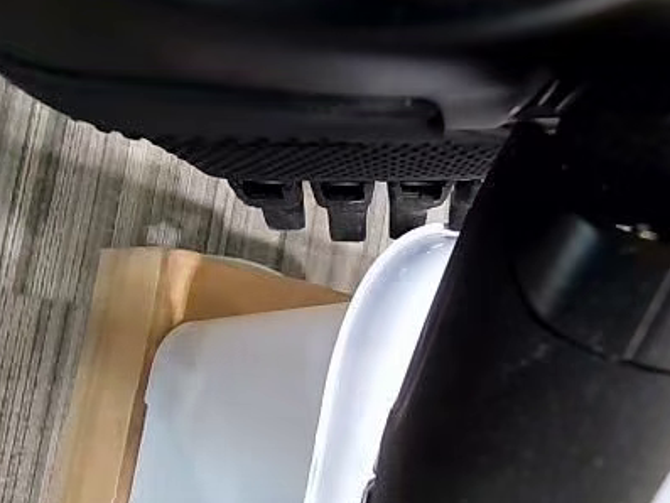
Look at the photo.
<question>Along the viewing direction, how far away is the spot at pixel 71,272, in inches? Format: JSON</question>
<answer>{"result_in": 20.8}</answer>
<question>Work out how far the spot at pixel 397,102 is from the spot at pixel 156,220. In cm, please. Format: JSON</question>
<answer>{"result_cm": 54.3}</answer>
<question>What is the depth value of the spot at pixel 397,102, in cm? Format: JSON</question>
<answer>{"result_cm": 6.2}</answer>
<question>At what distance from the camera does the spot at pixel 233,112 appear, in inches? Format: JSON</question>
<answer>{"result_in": 2.6}</answer>
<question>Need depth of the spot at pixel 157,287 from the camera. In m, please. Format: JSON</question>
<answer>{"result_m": 0.446}</answer>
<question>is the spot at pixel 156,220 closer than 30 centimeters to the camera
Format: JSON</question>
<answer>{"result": false}</answer>
